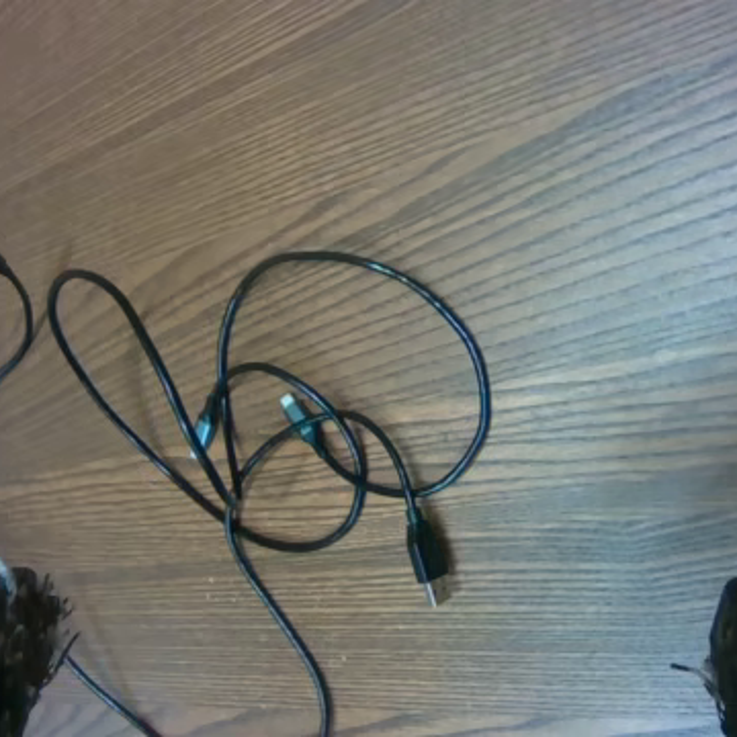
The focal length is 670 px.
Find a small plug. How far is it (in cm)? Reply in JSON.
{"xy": [424, 539], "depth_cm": 34.3}
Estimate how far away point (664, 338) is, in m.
0.297
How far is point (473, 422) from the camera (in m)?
0.337
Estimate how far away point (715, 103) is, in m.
0.286
